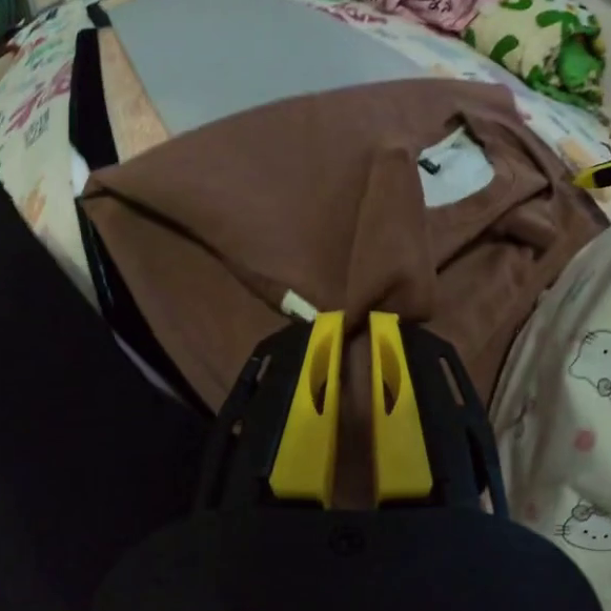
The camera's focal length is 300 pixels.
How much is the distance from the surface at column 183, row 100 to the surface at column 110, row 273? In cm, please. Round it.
32 cm
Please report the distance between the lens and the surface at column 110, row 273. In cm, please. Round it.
30 cm
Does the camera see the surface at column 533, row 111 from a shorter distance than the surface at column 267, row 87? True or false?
False
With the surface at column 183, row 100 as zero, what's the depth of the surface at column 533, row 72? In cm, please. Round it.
25 cm
